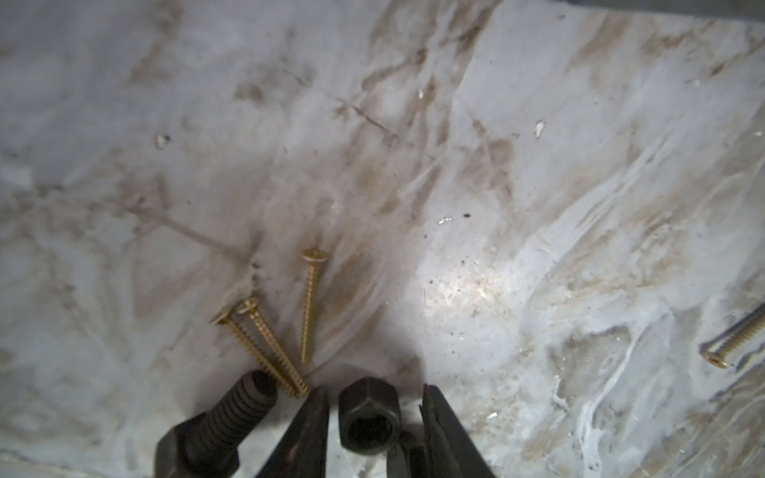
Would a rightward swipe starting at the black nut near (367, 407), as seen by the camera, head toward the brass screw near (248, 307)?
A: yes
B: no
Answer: B
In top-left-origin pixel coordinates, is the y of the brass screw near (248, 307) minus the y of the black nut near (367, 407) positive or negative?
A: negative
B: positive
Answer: A
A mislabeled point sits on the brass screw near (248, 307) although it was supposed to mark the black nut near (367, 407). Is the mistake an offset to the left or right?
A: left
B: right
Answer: A
